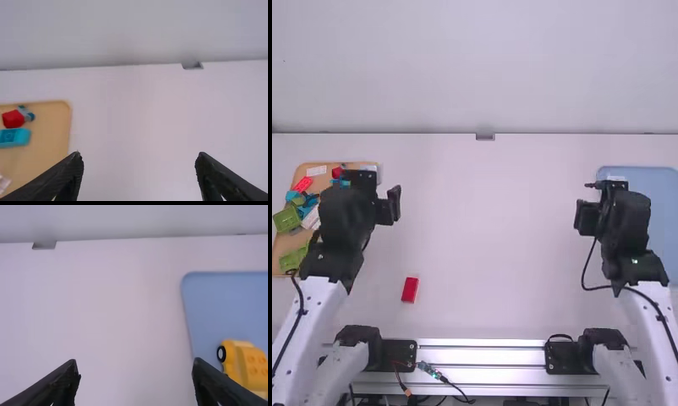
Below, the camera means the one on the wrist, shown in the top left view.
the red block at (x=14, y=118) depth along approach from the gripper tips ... 22.4 centimeters
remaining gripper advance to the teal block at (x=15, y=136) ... 19.2 centimeters
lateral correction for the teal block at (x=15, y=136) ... left
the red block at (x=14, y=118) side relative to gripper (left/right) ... left
